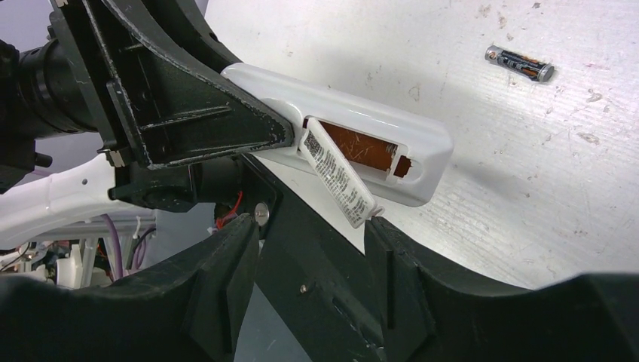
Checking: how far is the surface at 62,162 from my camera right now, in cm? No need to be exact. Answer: I'd estimate 57 centimetres.
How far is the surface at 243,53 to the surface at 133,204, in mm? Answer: Around 258 millimetres.
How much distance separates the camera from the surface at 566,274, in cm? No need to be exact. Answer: Approximately 19 centimetres.
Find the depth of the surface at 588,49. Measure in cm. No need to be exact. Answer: 19 centimetres.
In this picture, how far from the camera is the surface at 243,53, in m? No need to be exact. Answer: That's 0.48 metres.
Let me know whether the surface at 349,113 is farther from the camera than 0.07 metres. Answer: Yes
